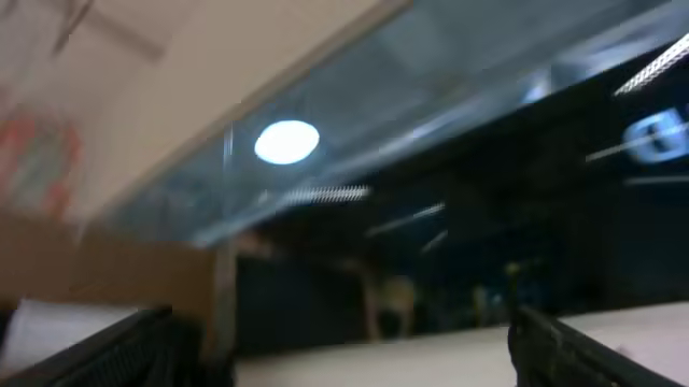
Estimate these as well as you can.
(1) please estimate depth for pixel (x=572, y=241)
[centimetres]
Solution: Around 69.0cm
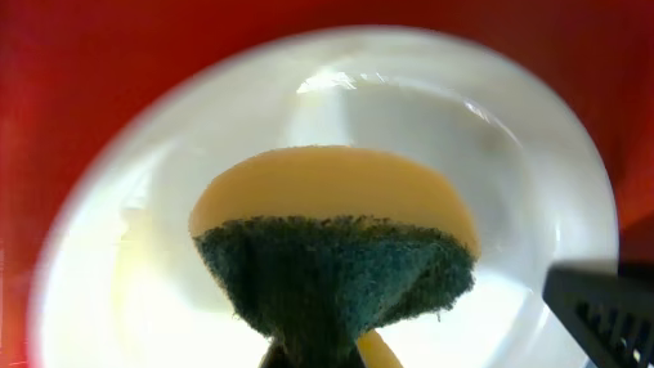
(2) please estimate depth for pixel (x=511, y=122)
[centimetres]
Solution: Around 14.8cm
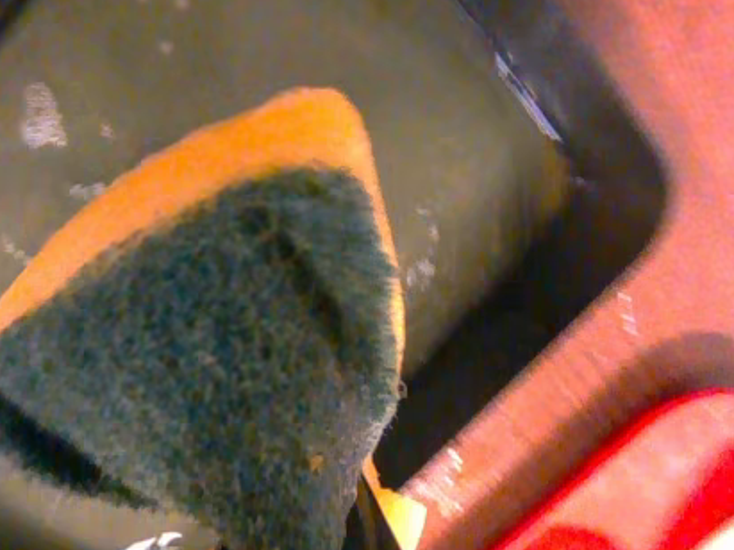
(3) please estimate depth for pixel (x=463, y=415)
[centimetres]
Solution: Around 20.0cm
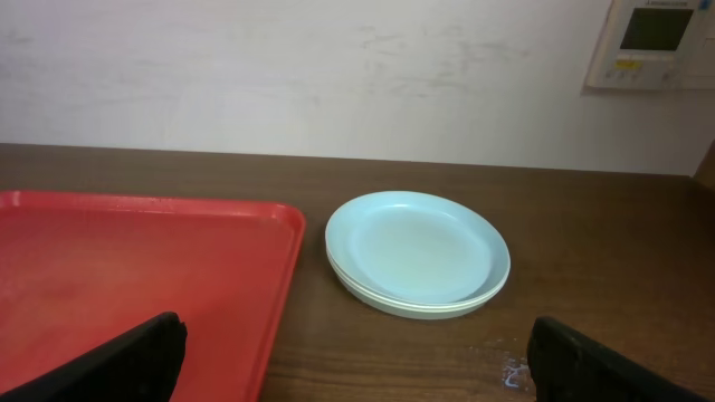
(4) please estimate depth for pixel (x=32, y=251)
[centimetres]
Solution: Around 37.5cm
